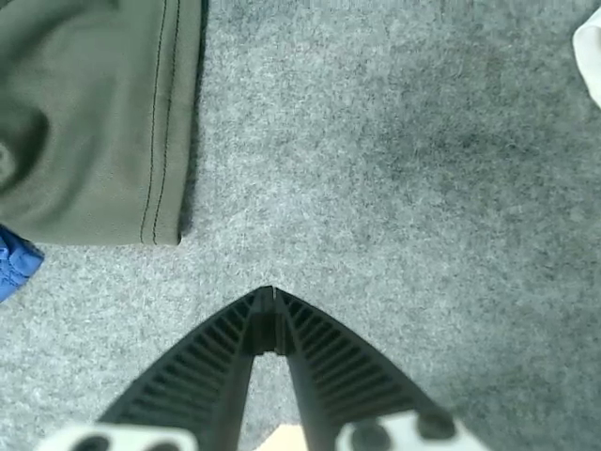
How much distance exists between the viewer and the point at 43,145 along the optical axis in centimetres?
22.5

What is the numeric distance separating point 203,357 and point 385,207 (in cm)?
14.1

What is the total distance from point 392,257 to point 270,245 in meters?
0.064

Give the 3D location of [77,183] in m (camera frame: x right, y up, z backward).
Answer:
(-0.116, 0.022, -0.223)

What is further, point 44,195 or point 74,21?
point 44,195

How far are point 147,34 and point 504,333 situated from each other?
23.2 cm

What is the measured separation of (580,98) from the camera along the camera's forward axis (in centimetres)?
20.0

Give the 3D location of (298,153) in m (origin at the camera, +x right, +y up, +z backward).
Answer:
(0.000, 0.037, -0.218)

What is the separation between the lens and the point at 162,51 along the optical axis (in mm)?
207

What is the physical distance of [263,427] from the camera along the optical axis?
237 mm

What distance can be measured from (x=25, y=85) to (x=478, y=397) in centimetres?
28.0

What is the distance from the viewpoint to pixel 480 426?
222 mm

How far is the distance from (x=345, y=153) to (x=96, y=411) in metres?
0.208

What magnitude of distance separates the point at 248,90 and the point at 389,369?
165mm

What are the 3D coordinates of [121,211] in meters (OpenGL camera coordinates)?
(-0.091, 0.007, -0.219)

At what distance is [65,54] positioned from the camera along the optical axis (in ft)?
0.684

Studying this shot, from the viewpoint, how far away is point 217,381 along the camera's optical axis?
0.299 feet

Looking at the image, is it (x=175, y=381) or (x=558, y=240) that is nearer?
(x=175, y=381)

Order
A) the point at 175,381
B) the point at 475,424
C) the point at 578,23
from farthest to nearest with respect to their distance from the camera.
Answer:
the point at 475,424 > the point at 578,23 > the point at 175,381

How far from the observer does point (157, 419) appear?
0.081 metres

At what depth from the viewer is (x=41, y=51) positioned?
20.7 cm

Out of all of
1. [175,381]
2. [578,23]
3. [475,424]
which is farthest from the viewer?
[475,424]
